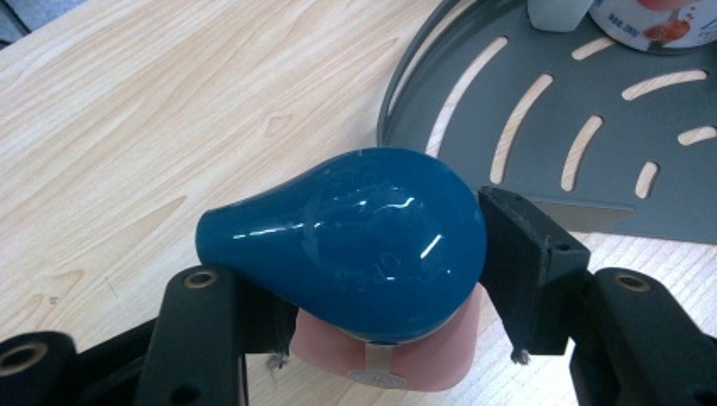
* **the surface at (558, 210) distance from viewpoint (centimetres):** 17.9
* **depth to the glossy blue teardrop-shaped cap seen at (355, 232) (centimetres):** 7.6
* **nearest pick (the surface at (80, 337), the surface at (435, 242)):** surface at (435, 242)
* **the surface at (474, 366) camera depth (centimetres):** 18.6
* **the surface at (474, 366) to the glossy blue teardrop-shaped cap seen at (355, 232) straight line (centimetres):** 14.6
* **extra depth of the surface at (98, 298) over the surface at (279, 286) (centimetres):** 13.1
